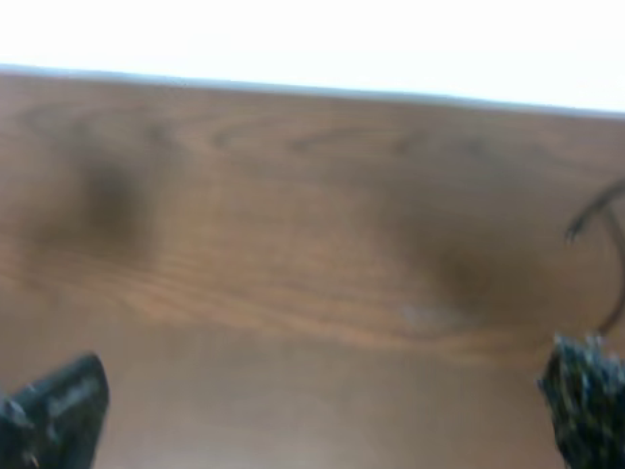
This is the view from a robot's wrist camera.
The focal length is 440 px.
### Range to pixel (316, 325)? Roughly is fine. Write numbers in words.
Forty-six centimetres

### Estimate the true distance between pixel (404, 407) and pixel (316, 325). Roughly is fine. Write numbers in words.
Twelve centimetres

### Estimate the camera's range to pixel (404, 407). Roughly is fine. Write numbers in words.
Forty-two centimetres

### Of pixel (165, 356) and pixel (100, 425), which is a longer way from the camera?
Pixel (165, 356)

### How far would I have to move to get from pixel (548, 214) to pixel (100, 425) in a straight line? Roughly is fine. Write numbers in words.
Fifty-two centimetres

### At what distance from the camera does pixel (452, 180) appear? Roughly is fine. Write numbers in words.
Fifty-three centimetres

